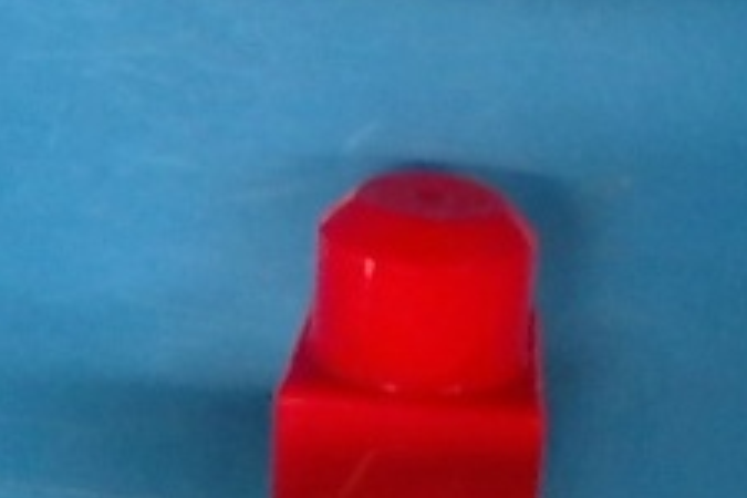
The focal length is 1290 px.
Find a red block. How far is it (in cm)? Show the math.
Pixel: (410, 426)
Edge pixels: (275, 412), (543, 435)
Span in the image = sqrt((543 - 275)**2 + (435 - 412)**2) = 269 px
True span ~ 3.1 cm
Depth = focal length * true span / span in the image = 1290 * 3.1 / 269 = 14.9 cm
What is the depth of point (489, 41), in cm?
16.7
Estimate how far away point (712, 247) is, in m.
0.174
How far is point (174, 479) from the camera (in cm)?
18.7
